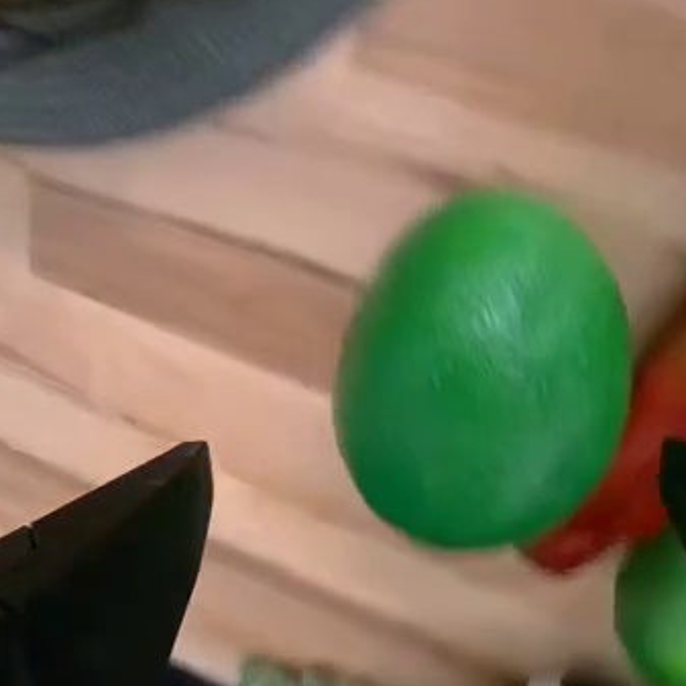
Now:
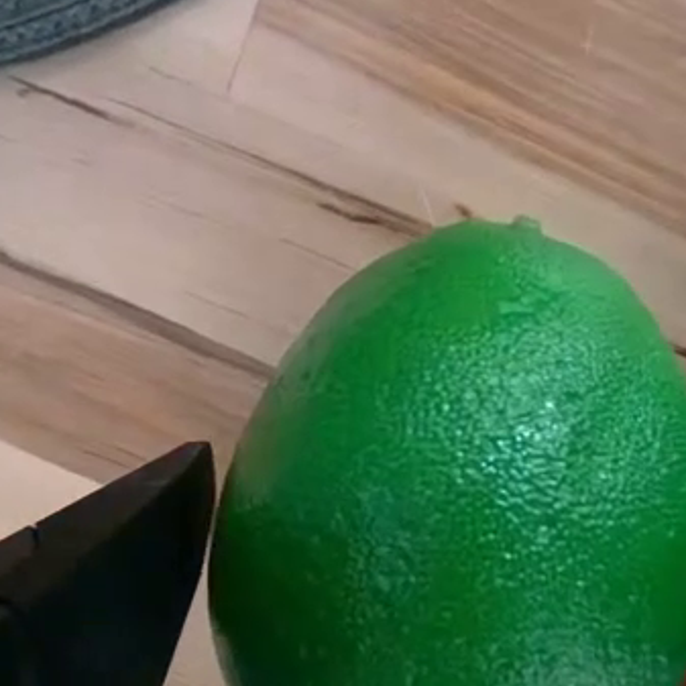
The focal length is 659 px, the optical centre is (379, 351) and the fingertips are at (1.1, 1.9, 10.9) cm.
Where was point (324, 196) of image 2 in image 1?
[409, 170]
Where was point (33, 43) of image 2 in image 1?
[220, 96]
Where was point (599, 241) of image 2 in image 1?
[591, 177]
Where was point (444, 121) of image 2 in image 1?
[481, 110]
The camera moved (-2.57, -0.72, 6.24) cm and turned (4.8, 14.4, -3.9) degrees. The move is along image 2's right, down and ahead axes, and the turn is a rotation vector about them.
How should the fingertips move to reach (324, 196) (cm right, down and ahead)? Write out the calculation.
Match in image 1: (409, 170)
Lens distortion: small
Corrected for the turn = (409, 170) rotated by (-4.8, -14.4, 3.9) degrees = (253, 222)
Disparity in x = 253 - 324 = -71 px
Pixels from centre = 253 - 379 = -126 px
Depth = (focal length * move right - pixels from centre * move ahead) / disparity = (659 * (-2.57) - (-126) * 6.24) / (-71) = (-1693.63 - (-786.24)) / (-71) = -907.39 / (-71) = 12.8 cm
Right of the camera = (x - centre x) * depth / focal length = (324 - 379) * 12.8 / 659 = -1.1 cm
Down from the camera = (y - centre y) * depth / focal length = (196 - 351) * 12.8 / 659 = -3.0 cm
From the fingertips = (right, down, depth) - fingertips = (-1.1, -3.0, 12.8) - (1.1, 1.9, 10.9) = (-2.2, -4.9, 1.9) cm
Is that point where the fingertips would close? no
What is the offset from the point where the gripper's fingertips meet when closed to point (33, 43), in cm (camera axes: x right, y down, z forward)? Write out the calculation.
Match in image 1: (220, 96)
Lens distortion: small
Corrected for the turn = (220, 96) rotated by (-4.8, -14.4, 3.9) degrees = (55, 120)
Disparity in y = 120 - 43 = 77 px
Pixels from centre = 120 - 351 = -231 px
Depth = (focal length * move down - pixels from centre * move ahead) / disparity = (659 * (-0.72) - (-231) * 6.24) / 77 = (-474.48 - (-1441.44)) / 77 = 966.96 / 77 = 12.6 cm
Right of the camera = (x - centre x) * depth / focal length = (33 - 379) * 12.6 / 659 = -6.6 cm
Down from the camera = (y - centre y) * depth / focal length = (43 - 351) * 12.6 / 659 = -5.9 cm
From the fingertips = (right, down, depth) - fingertips = (-6.6, -5.9, 12.6) - (1.1, 1.9, 10.9) = (-7.7, -7.8, 1.7) cm
Is that point where the fingertips would close? no
